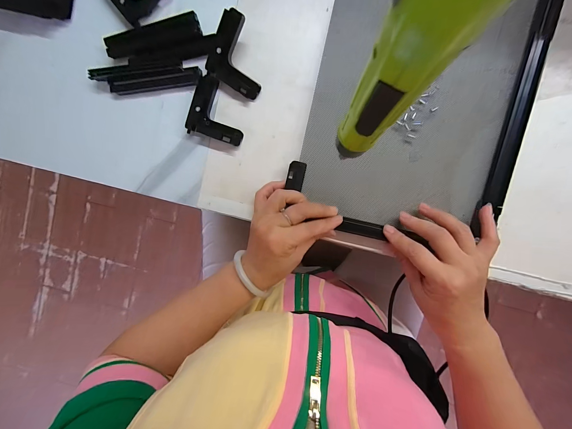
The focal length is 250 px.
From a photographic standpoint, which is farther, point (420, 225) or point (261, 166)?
point (261, 166)

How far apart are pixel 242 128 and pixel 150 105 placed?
0.134 metres

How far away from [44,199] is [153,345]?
1.324m

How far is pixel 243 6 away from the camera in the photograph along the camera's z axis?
324mm

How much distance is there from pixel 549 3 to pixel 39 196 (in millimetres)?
1716

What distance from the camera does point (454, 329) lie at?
0.261m

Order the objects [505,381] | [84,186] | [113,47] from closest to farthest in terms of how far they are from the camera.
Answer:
[505,381]
[113,47]
[84,186]

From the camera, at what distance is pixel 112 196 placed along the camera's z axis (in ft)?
3.847

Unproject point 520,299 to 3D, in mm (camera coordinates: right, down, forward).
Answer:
(968, 352, 1046)

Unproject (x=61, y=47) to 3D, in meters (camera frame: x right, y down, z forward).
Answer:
(-0.313, -0.234, 0.354)

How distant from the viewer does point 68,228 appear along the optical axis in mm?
1188

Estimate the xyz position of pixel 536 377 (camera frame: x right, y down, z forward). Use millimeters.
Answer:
(1151, 749, 1164)

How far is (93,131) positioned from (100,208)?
1003 millimetres

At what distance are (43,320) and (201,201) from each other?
160.3 centimetres

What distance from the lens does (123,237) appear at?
117.5 cm

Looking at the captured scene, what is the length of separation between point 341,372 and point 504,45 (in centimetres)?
40.2

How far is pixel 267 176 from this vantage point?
0.337 m

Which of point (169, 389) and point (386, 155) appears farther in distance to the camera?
point (386, 155)

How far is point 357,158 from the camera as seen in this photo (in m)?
0.326

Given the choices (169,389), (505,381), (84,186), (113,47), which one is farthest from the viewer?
(84,186)

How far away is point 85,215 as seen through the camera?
120.0 cm

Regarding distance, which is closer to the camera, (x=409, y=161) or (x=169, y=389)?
(x=169, y=389)

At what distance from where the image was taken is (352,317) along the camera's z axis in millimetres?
378
